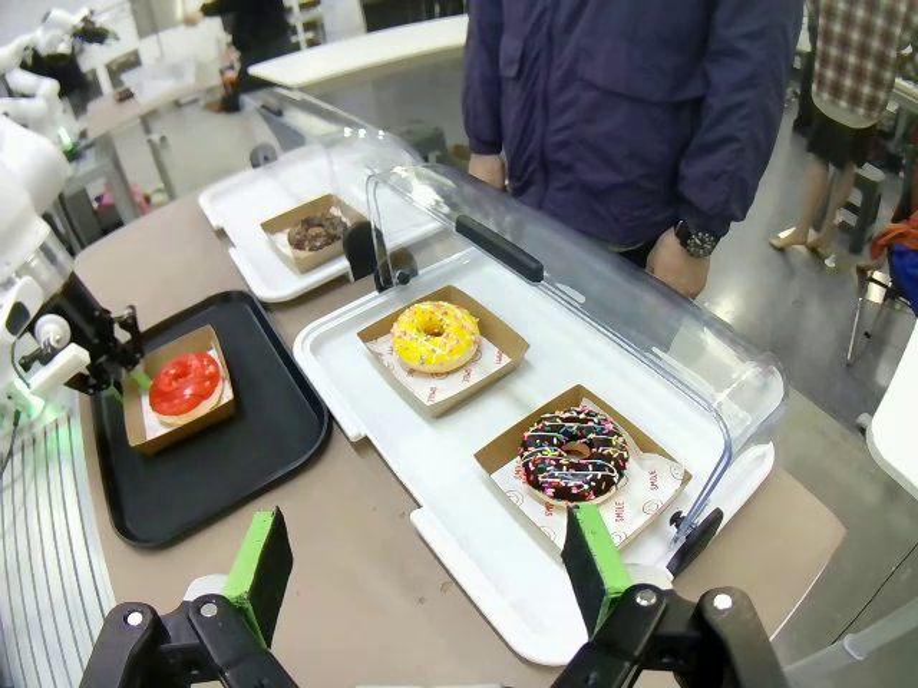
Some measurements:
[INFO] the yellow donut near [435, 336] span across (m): 0.088
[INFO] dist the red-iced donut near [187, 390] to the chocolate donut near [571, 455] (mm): 394
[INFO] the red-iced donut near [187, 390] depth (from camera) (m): 0.502
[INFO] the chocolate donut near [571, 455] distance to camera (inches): 16.1
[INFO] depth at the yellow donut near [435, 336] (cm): 53.4
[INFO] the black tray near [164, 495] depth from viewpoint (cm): 45.3
